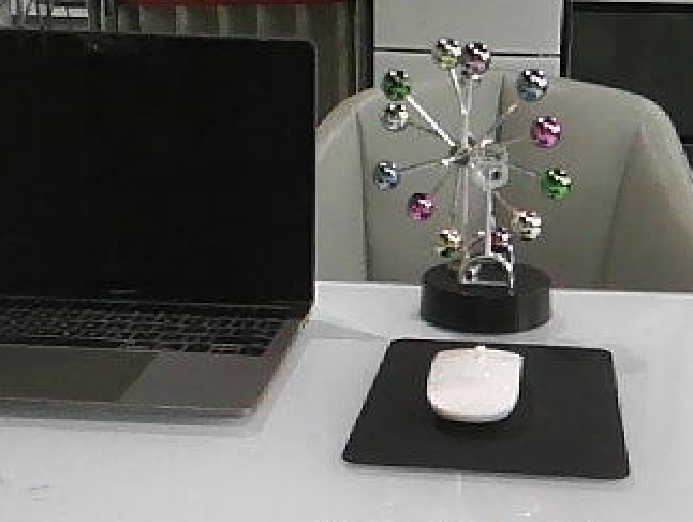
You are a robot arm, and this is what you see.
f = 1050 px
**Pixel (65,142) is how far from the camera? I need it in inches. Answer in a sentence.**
The estimated depth of pixel (65,142) from the camera is 33.7 in.

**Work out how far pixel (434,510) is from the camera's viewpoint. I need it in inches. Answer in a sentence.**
The distance between the lens and pixel (434,510) is 21.5 in.

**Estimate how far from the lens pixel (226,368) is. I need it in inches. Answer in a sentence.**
Pixel (226,368) has a depth from the camera of 28.2 in.

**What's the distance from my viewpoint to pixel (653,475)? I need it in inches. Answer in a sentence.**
The photo places pixel (653,475) at a depth of 22.7 in.

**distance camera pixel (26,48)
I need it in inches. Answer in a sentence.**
Seen from the camera, pixel (26,48) lies at a depth of 33.5 in.

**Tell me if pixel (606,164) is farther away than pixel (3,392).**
yep

